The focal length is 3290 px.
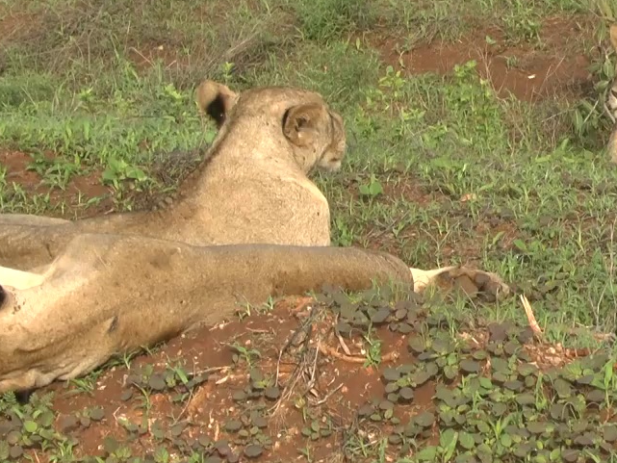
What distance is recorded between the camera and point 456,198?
15836mm

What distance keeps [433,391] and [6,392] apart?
4.42 ft

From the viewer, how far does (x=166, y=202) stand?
44.4 feet

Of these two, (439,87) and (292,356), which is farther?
(439,87)

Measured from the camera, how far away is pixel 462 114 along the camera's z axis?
21.1 metres

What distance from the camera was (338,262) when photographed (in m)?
11.6

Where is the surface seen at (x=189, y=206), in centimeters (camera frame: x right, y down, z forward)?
(-49, -10, 1349)

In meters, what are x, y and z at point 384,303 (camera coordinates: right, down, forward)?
(0.25, 0.24, 10.79)

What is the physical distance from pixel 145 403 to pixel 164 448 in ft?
1.31

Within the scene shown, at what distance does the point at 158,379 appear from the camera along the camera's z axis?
10.3 metres

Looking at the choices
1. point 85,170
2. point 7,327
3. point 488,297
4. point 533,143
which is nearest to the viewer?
point 7,327

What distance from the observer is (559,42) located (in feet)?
76.1

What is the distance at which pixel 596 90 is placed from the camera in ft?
69.1

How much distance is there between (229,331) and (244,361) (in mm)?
315

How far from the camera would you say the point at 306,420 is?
1006cm

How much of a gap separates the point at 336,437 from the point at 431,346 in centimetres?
50

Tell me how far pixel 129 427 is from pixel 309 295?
142 centimetres

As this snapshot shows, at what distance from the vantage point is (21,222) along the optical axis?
13.0m

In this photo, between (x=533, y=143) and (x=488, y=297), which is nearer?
(x=488, y=297)

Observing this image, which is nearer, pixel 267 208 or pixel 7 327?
pixel 7 327

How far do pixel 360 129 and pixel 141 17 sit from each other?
196 inches

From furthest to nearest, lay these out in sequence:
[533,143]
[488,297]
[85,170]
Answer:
[533,143]
[85,170]
[488,297]

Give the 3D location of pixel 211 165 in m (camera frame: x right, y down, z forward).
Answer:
(-0.41, -0.28, 13.82)
